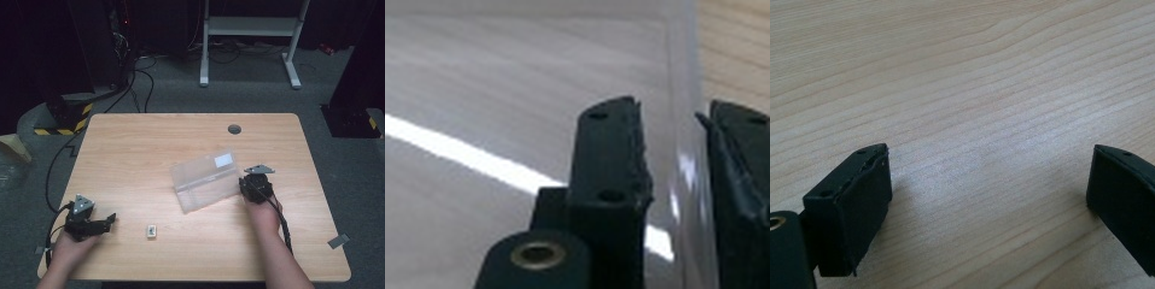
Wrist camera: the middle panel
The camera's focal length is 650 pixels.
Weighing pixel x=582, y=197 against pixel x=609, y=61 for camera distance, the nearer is pixel x=582, y=197.
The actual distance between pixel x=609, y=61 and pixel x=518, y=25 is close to 2.0 cm.
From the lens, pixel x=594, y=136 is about 9.1 cm away.
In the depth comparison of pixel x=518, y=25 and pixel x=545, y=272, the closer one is pixel x=545, y=272.
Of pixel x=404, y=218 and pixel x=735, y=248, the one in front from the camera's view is pixel x=735, y=248.
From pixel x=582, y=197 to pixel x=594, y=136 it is 1.5 cm.
